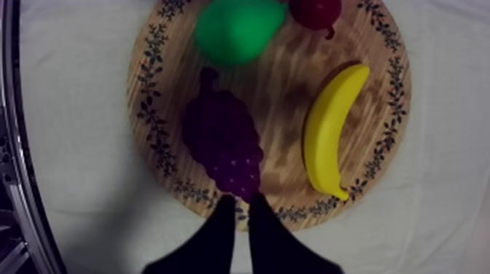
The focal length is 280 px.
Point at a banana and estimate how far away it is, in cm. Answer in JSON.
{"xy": [332, 105], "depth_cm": 25.2}
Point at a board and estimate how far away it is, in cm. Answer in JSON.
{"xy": [278, 83], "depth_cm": 27.5}
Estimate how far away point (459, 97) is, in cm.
31.2
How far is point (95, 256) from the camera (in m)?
0.293
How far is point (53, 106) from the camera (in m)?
0.245
